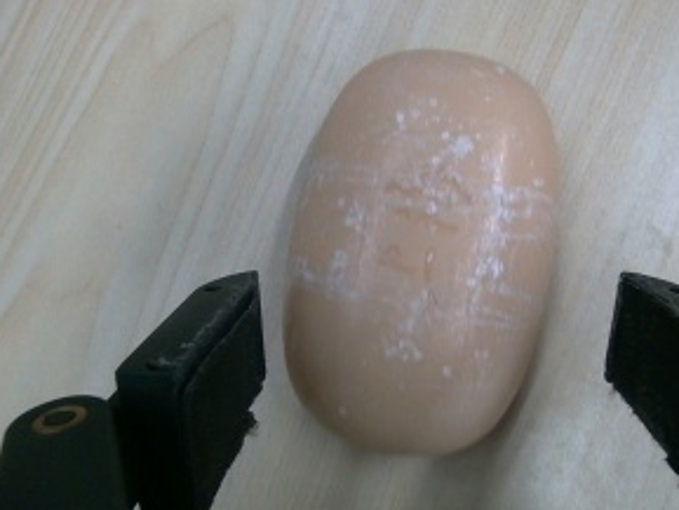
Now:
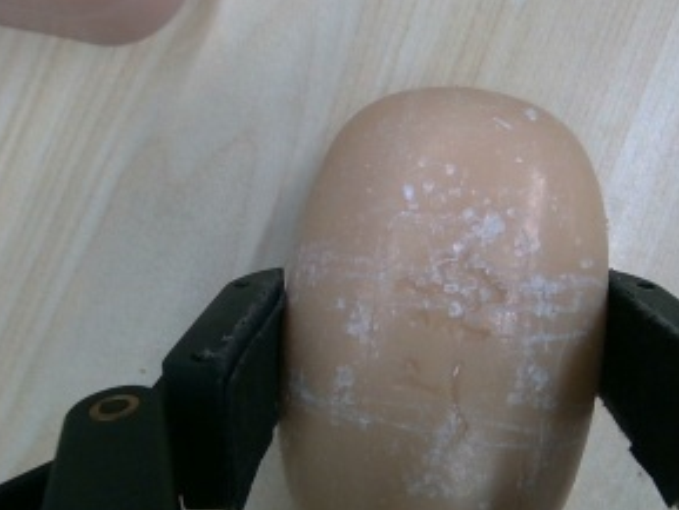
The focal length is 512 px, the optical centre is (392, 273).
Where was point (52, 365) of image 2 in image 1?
[42, 220]
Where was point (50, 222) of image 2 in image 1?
[50, 94]
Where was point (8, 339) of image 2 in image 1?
[6, 196]
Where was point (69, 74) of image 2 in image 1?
out of view
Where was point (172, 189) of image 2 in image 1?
[157, 66]
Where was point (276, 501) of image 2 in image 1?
hidden
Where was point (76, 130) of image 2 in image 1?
[78, 15]
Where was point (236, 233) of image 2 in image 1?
[210, 105]
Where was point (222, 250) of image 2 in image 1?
[197, 119]
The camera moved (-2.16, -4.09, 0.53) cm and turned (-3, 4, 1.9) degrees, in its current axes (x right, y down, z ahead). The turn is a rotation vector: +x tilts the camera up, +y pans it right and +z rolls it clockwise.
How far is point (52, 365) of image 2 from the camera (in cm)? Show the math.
In image 1: (42, 220)
Lens distortion: small
Without the rotation = (42, 220) rotated by (3, -4, -1.9) degrees = (-18, 202)
Shift in y = 202 - 365 = -163 px
Pixels from centre = 202 - 273 = -71 px
Depth = (focal length * move down - pixels from centre * move ahead) / shift = (512 * (-4.09) - (-71) * 0.53) / (-163) = (-2094.08 - (-37.63)) / (-163) = -2056.45 / (-163) = 12.6 cm
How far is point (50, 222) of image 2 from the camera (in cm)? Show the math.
In image 1: (50, 94)
Lens distortion: small
Without the rotation = (50, 94) rotated by (3, -4, -1.9) degrees = (-19, 66)
Shift in y = 66 - 222 = -156 px
Pixels from centre = 66 - 273 = -207 px
Depth = (focal length * move down - pixels from centre * move ahead) / shift = (512 * (-4.09) - (-207) * 0.53) / (-156) = (-2094.08 - (-109.71)) / (-156) = -1984.37 / (-156) = 12.7 cm
